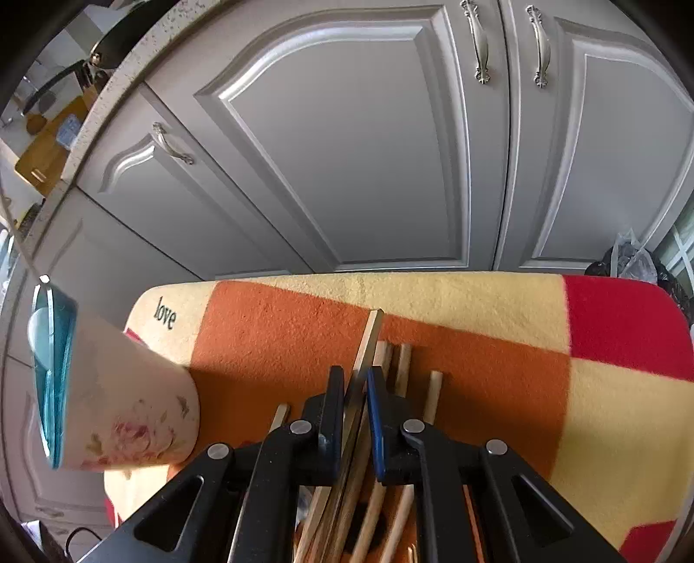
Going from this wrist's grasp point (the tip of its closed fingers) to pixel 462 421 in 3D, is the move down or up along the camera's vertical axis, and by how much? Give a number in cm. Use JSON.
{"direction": "down", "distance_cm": 1.9}

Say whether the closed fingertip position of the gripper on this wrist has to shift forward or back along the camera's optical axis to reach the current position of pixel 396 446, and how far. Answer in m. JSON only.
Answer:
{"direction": "back", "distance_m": 0.056}

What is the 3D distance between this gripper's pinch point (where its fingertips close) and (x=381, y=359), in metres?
0.019

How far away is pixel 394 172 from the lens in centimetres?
35.3

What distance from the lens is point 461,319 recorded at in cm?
13.3

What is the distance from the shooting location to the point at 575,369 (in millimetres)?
99

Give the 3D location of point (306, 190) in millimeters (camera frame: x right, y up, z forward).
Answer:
(-71, 195, 414)

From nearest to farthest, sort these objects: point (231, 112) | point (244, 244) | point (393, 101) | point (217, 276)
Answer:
1. point (393, 101)
2. point (231, 112)
3. point (244, 244)
4. point (217, 276)

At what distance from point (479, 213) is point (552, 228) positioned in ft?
0.507

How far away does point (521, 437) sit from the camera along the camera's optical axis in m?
0.099

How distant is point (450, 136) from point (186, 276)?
849mm

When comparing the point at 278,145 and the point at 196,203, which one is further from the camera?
the point at 196,203

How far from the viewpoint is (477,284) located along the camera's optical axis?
0.137m

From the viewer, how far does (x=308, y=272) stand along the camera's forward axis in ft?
2.290

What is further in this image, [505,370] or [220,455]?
[505,370]

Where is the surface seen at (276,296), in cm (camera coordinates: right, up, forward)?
(-5.2, 0.8, 18.3)

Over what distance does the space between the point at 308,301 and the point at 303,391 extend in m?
0.058

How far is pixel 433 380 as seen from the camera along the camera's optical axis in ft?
0.405

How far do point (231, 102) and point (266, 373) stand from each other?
341 millimetres

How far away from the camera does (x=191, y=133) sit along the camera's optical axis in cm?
29.4

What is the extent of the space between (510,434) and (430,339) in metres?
0.066

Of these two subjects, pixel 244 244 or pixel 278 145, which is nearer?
pixel 278 145

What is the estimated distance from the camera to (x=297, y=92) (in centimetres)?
24.1

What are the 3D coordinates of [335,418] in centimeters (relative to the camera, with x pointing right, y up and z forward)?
(-0.5, -3.7, 8.4)

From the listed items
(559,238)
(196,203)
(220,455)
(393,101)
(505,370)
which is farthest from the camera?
(196,203)

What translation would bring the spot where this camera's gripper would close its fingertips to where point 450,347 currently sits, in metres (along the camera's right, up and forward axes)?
(0.051, 0.016, 0.001)

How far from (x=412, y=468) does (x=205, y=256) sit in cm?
77.4
